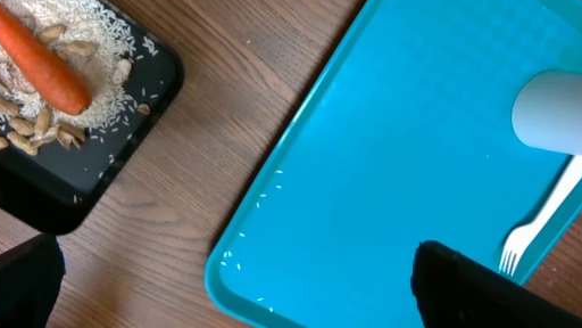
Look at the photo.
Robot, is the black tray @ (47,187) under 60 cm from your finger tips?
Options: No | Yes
Yes
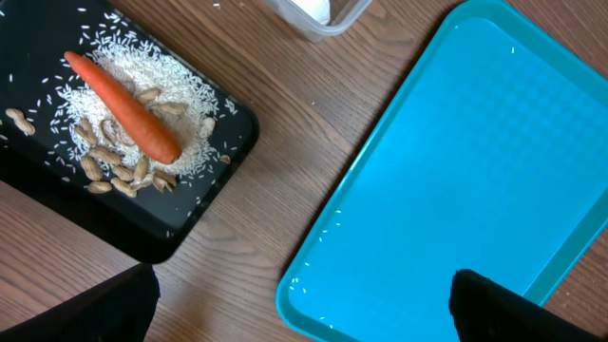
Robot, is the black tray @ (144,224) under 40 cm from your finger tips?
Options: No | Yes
Yes
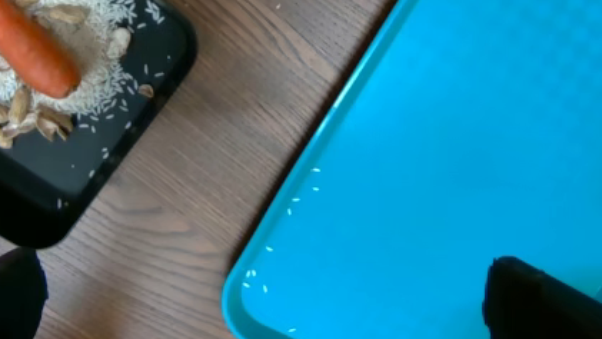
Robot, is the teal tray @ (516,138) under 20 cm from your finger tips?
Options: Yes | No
No
